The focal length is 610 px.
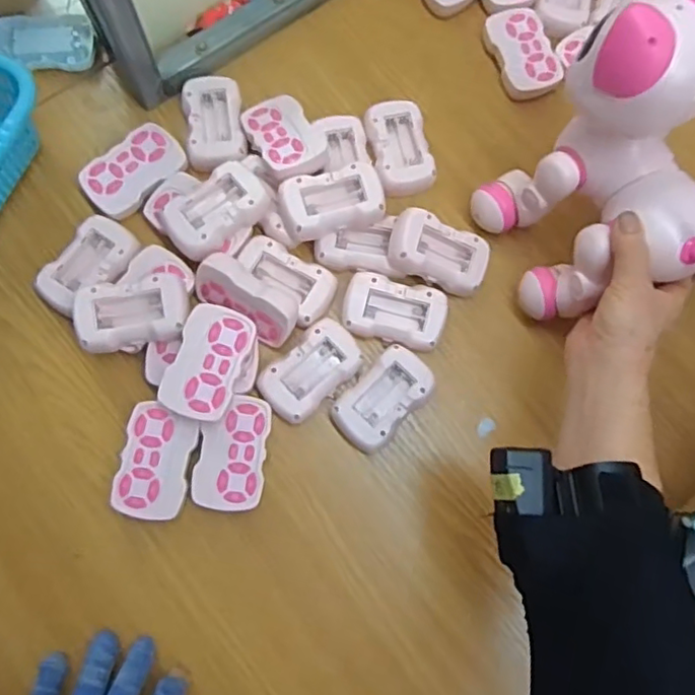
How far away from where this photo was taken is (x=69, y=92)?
0.574m

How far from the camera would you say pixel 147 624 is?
0.484m

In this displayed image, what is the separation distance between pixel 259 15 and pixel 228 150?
14.3 centimetres

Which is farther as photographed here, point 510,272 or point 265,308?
point 510,272

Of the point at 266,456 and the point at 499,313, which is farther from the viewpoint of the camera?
the point at 499,313

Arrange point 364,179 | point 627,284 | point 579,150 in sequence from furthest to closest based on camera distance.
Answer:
point 364,179, point 579,150, point 627,284

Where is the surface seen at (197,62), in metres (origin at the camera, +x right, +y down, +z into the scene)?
(-0.138, -0.262, 0.556)

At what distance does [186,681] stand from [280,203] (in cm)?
38.0

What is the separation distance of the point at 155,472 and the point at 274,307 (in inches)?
6.21

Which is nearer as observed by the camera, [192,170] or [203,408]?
[203,408]

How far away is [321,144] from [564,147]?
201 millimetres

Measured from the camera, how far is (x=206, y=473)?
484 mm

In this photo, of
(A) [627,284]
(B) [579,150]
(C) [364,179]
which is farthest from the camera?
(C) [364,179]

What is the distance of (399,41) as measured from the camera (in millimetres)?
600

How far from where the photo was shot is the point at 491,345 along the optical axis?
54.3 cm

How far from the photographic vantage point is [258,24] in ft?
1.882

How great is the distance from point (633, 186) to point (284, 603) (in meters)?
0.412

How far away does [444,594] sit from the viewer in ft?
1.623

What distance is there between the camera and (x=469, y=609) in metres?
0.498

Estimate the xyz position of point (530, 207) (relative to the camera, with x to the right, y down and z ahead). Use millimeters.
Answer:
(151, -116, 503)

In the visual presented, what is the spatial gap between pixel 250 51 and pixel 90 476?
41.5 cm

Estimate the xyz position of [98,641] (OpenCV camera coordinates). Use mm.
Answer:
(-186, 220, 469)

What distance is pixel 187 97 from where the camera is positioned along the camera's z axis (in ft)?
1.811
